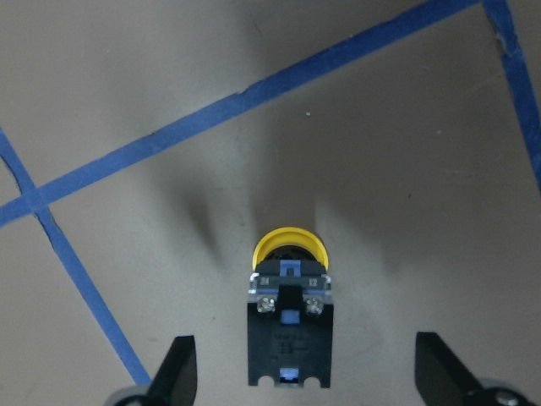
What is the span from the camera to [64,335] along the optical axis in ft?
0.711

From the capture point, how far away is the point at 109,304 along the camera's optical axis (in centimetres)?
21.1

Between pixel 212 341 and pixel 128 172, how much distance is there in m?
0.101

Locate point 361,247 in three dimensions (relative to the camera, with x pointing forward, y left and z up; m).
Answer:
(0.198, -0.044, -0.023)

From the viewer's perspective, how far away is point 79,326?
0.704ft

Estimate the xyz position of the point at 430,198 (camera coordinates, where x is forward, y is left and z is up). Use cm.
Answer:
(19.0, -7.6, 0.2)

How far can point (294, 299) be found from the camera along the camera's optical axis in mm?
150

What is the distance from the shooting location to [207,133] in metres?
0.186

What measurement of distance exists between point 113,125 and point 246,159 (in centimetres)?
6.5

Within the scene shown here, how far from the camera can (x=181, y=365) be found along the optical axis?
4.95 inches

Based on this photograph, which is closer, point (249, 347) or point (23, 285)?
point (249, 347)

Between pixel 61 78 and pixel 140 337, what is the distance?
13.9 centimetres

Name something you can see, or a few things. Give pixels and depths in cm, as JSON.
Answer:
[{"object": "brown paper table", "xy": [379, 127], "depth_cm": 18.3}, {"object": "yellow button", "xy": [286, 326], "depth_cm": 14.8}]

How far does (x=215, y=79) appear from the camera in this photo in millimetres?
180

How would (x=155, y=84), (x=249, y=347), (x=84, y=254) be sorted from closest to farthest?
(x=249, y=347), (x=155, y=84), (x=84, y=254)

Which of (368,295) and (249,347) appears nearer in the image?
(249,347)

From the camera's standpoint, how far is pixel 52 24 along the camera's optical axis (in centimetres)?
17.6

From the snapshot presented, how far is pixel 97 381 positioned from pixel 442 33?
0.835ft
